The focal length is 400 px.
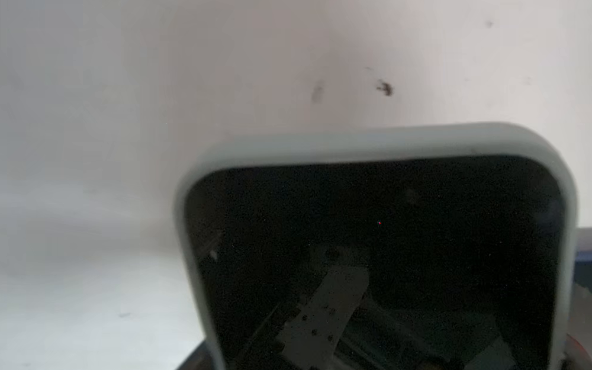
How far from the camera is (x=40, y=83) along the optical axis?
0.11m

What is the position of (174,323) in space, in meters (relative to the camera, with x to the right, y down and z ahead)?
(-0.033, 0.036, 0.132)

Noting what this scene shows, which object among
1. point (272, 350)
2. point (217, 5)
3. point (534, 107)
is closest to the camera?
point (272, 350)

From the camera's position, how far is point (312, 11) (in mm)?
120

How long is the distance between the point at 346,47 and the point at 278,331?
0.08 m

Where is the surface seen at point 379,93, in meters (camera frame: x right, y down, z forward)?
(0.028, -0.029, 0.129)

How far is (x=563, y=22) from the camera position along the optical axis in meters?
0.14

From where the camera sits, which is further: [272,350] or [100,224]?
[100,224]

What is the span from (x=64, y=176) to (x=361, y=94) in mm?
83

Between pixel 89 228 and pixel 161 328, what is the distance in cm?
3.3

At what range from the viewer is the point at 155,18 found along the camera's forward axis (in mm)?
113

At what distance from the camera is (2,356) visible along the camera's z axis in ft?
0.41

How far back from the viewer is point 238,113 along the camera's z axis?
0.12 metres

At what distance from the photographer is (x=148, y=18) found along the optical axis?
0.371ft

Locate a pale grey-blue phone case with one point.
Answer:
[371, 142]

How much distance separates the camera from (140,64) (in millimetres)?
115

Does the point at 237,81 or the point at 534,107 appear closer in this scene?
the point at 237,81
